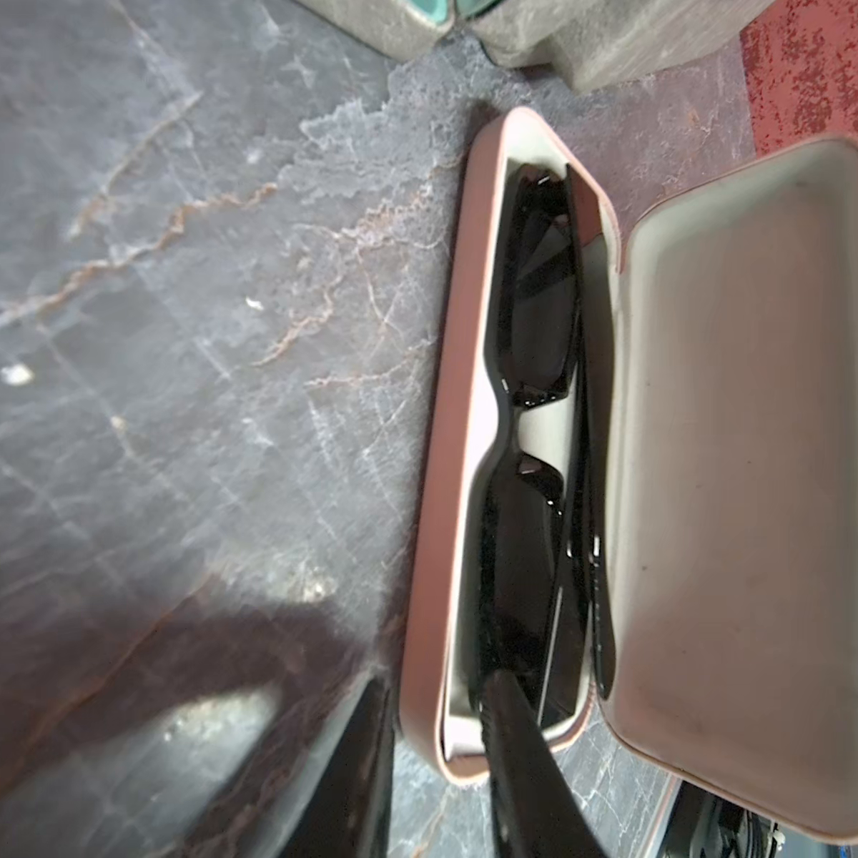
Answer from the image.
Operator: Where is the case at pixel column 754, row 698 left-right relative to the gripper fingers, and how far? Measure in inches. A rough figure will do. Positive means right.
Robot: +3
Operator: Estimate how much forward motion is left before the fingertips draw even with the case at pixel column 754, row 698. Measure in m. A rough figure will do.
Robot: 0.02
